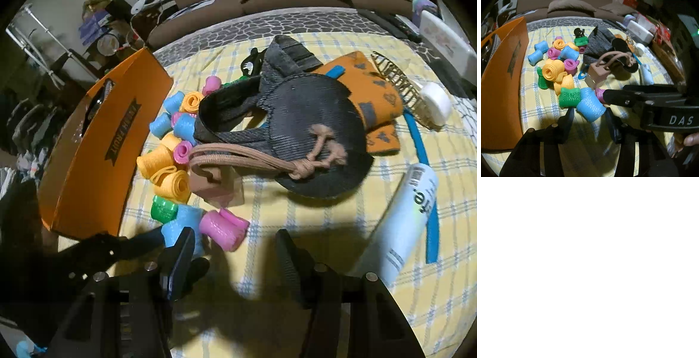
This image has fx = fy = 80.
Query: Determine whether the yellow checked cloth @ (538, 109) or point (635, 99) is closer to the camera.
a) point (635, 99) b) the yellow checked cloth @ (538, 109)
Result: a
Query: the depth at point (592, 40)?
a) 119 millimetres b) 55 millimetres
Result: a
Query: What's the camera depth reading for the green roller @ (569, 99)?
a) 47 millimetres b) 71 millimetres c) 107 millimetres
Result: c
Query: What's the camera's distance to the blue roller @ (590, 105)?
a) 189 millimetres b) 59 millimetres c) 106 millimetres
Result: c
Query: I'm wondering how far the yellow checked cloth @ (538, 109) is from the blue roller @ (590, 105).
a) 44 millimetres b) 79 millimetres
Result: b
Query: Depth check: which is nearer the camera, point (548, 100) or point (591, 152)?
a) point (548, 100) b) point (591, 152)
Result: b
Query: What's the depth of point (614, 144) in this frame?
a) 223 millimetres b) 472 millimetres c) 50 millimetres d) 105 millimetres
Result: d
